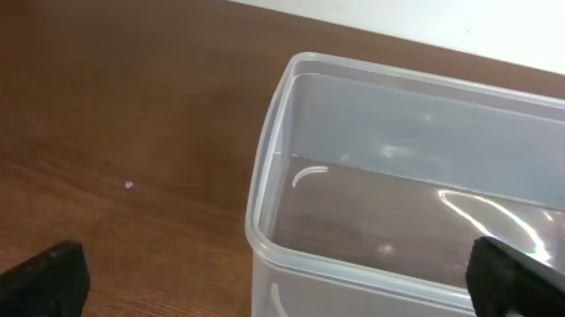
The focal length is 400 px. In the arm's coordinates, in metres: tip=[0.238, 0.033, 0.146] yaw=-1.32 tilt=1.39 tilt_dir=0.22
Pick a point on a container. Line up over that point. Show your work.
Container: pixel (416, 161)
Where the gripper would land: below the image
Offset right in the image: about 0.143 m
Offset up in the image: about 0.210 m
Image right, in the arm's axes = (cos(yaw), sin(yaw)) = (cos(-1.32), sin(-1.32)) = (0.248, -0.969)
Image up, in the arm's axes = (-sin(yaw), cos(yaw)) = (0.969, 0.248)
Move = offset right * image right + offset up * image up = 0.143 * (0.248, -0.969) + 0.210 * (0.969, 0.248) = (0.239, -0.086) m
New position = tip + move = (0.238, 0.033) + (0.239, -0.086) = (0.477, -0.053) m
Distance to move = sqrt(0.239^2 + (-0.086)^2) = 0.254 m
Lined up to begin with (within 0.02 m)? 0.254 >= 0.02, so no
